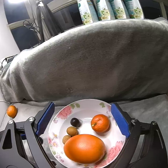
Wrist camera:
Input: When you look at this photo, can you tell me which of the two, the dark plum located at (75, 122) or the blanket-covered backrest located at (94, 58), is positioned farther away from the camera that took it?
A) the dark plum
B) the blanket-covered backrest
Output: A)
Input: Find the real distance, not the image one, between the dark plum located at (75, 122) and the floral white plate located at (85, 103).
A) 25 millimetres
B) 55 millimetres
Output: B)
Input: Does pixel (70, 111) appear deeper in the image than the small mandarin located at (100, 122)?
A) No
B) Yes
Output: B)
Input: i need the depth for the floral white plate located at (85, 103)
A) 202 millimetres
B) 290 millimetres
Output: A)
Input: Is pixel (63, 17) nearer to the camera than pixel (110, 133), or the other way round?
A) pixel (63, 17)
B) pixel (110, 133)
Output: B)
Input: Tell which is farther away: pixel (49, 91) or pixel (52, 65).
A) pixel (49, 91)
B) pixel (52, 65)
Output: A)
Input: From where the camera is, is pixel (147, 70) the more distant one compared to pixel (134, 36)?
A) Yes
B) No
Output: A)
